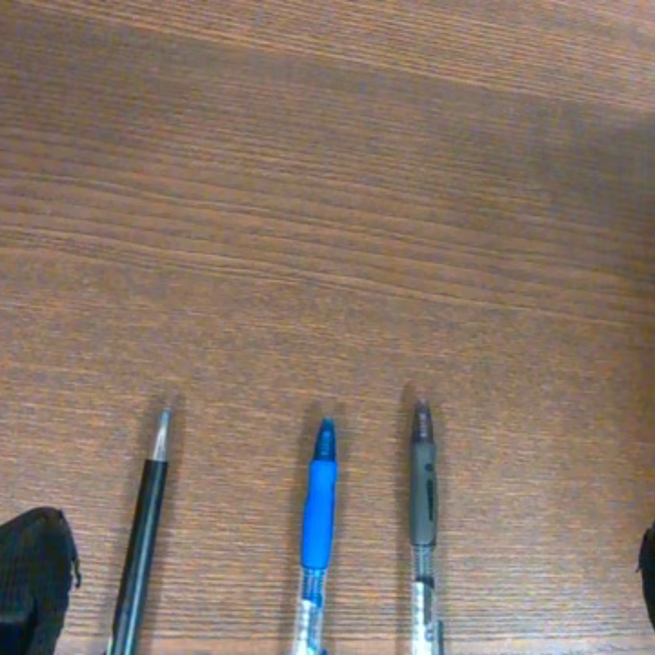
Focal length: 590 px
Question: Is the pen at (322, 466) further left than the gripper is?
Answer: yes

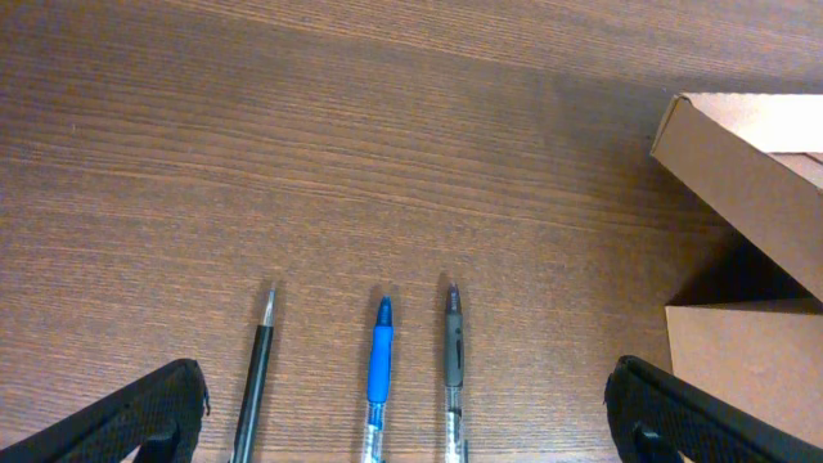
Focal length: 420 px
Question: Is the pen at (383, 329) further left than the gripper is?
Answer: yes

